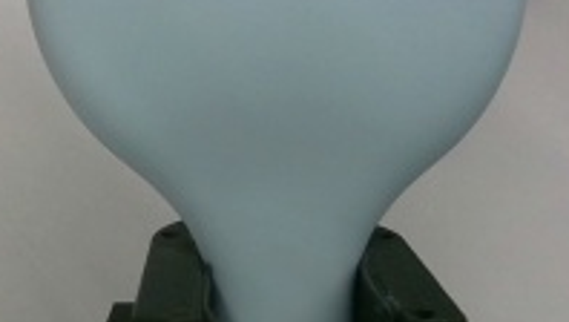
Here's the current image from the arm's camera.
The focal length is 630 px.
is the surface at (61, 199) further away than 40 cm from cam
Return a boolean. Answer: false
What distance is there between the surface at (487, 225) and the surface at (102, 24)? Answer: about 16.9 cm
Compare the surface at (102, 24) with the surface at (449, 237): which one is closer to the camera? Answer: the surface at (102, 24)
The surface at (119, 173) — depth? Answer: about 19.1 cm
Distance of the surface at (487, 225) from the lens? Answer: about 20.9 cm
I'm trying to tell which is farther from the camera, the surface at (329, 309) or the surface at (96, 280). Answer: the surface at (96, 280)
